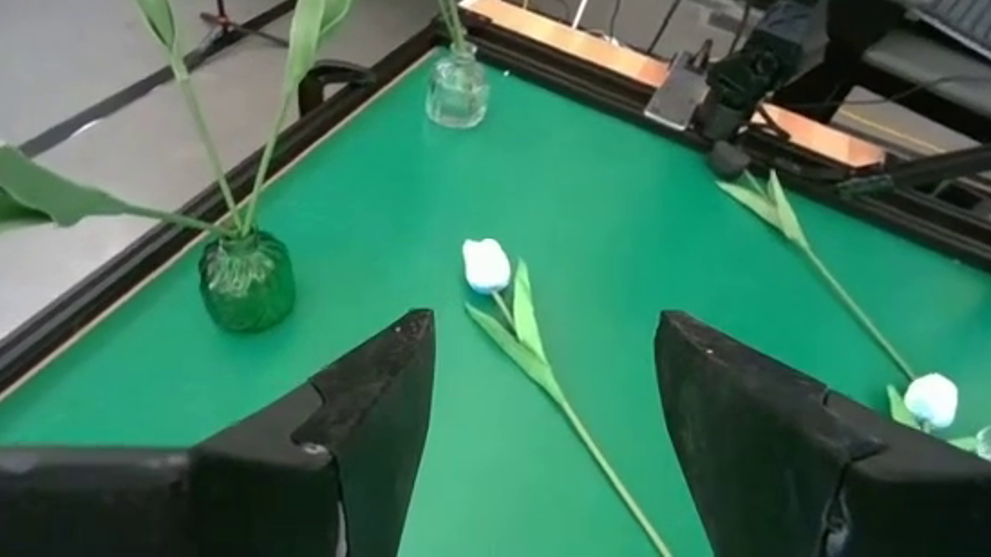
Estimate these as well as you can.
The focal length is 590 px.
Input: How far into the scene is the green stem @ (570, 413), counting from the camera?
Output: The green stem @ (570, 413) is at a depth of 0.422 m.
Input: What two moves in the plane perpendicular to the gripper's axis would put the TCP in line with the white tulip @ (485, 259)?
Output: In the end effector's frame, pointing the fingers straight at the white tulip @ (485, 259) calls for a shift of 0.005 m to the left and 0.125 m down.
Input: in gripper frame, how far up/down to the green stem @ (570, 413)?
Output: The gripper's vertical error to the green stem @ (570, 413), expressed in its own frame, is 0.208 m down.
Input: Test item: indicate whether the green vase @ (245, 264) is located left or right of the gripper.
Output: To bring the tool in line with the green vase @ (245, 264), nudge it left.
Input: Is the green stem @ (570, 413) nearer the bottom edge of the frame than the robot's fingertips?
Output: Yes.
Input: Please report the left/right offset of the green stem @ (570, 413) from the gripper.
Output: The horizontal offset in the image from the tool tip to the green stem @ (570, 413) is 0.056 m to the right.
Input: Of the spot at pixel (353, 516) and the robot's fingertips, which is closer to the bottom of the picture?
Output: The spot at pixel (353, 516) is nearer the bottom of the picture than the robot's fingertips.
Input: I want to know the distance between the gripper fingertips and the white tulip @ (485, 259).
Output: Straight-line range from the fingertips to the white tulip @ (485, 259): 0.370 m.
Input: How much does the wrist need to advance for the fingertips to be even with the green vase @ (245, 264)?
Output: The forward distance from the fingertips along the gripper's pointing direction to the green vase @ (245, 264) is 0.273 m.
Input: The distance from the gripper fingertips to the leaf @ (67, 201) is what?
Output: Measured from the fingertips, the leaf @ (67, 201) is 0.200 m away.
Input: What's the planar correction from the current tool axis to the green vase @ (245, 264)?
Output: In the tool frame, pointing the fingers straight at the green vase @ (245, 264) calls for a shift of 0.171 m to the left and 0.099 m down.
